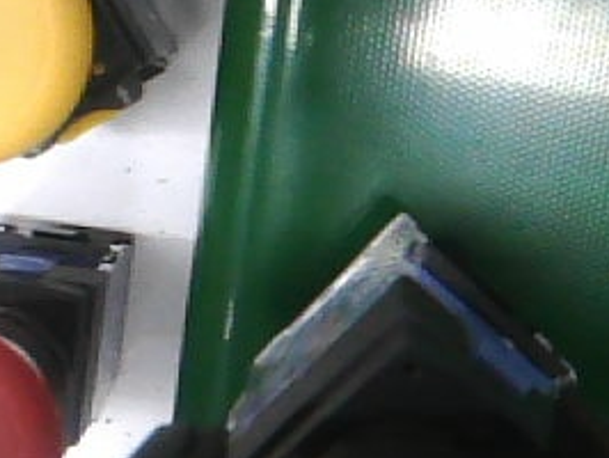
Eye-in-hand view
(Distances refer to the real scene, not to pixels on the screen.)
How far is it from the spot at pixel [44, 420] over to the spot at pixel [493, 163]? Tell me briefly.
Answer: Roughly 7.7 cm in a straight line.
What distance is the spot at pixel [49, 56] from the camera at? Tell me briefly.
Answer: It's about 15.9 cm away.
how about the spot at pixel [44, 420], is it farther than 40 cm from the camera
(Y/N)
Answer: N
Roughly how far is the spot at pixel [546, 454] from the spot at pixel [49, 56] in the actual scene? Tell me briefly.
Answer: Somewhere around 8.6 cm.
